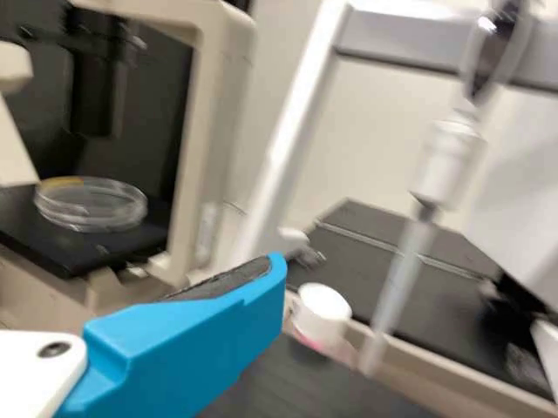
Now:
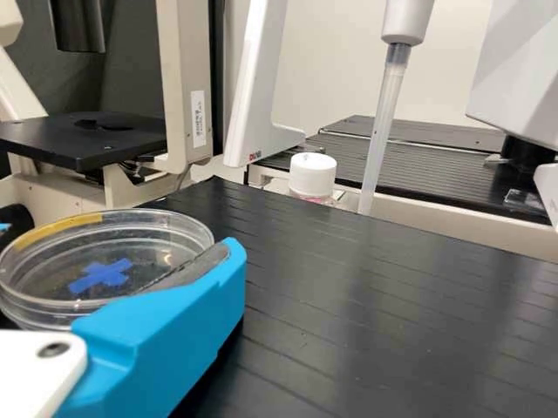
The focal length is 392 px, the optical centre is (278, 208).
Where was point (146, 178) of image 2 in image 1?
[136, 280]
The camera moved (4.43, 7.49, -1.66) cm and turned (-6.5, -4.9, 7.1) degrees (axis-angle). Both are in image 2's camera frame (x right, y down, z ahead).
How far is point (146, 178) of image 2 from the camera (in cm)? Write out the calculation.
Same point in image 1: (136, 280)
Lens distortion: small
Without the rotation = (136, 280) rotated by (6.5, 4.9, -7.1) degrees = (182, 248)
Parallax in y = 248 - 178 = 70 px
Pixels from centre = 248 - 208 = 40 px
Depth = (focal length × move down - pixels from centre × move ahead) / parallax = (392 × 7.49 - 40 × (-1.66)) / 70 = (2936.08 - (-66.4)) / 70 = 3002.48 / 70 = 42.9 cm
